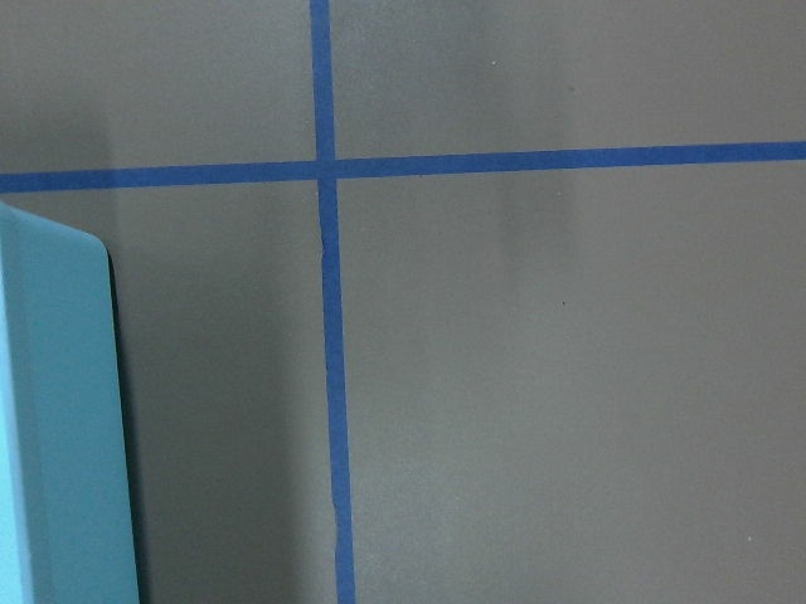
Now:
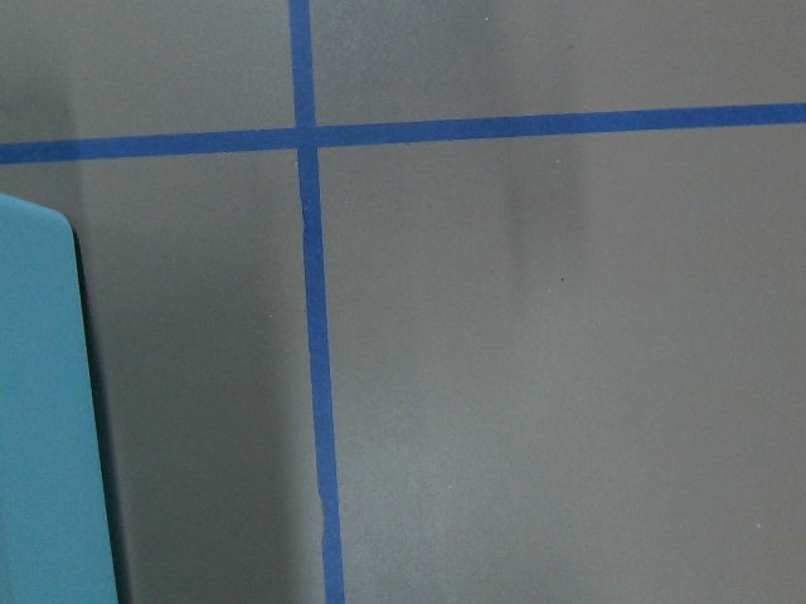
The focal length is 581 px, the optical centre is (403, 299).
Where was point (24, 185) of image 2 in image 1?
[63, 211]
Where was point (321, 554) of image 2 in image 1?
[334, 562]
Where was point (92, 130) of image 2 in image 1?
[128, 160]
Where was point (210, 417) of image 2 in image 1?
[232, 429]
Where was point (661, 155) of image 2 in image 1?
[655, 189]
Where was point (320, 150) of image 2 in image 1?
[339, 181]
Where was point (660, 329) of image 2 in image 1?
[655, 350]
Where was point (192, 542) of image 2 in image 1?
[211, 550]
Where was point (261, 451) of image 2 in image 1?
[279, 462]
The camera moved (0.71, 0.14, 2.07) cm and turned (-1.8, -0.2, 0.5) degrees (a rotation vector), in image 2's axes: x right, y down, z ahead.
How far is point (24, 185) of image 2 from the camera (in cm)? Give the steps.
In image 1: (63, 211)
Lens distortion: small
Without the rotation = (63, 211) rotated by (1.8, 0.2, -0.5) degrees = (63, 195)
Disparity in x = 63 - 24 = 39 px
Pixels from centre = 63 - 403 = -340 px
Depth = (focal length * move right - pixels from centre * move ahead) / disparity = (581 * 0.71 - (-340) * 2.07) / 39 = (412.51 - (-703.8)) / 39 = 1116.31 / 39 = 28.6 cm
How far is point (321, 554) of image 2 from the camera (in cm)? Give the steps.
In image 1: (334, 562)
Lens distortion: small
Without the rotation = (334, 562) rotated by (1.8, 0.2, -0.5) degrees = (339, 541)
Disparity in x = 339 - 321 = 18 px
Pixels from centre = 339 - 403 = -64 px
Depth = (focal length * move right - pixels from centre * move ahead) / disparity = (581 * 0.71 - (-64) * 2.07) / 18 = (412.51 - (-132.48)) / 18 = 544.99 / 18 = 30.3 cm
